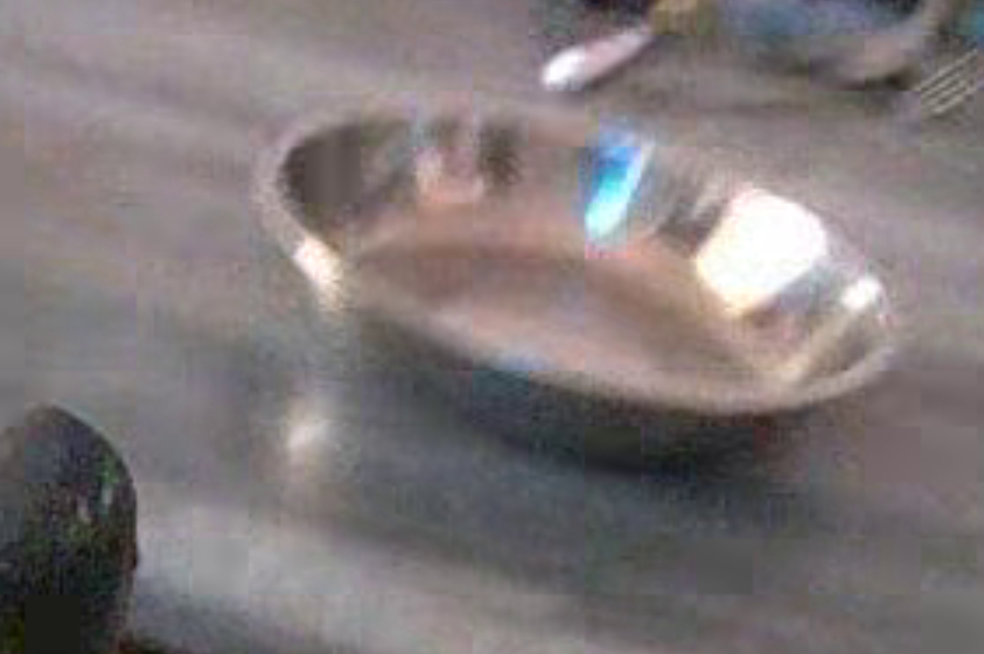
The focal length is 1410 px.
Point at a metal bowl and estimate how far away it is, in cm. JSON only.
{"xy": [632, 306], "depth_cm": 32.4}
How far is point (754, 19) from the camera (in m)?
0.609
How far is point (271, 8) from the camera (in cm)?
49.0
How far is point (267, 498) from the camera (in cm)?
23.5
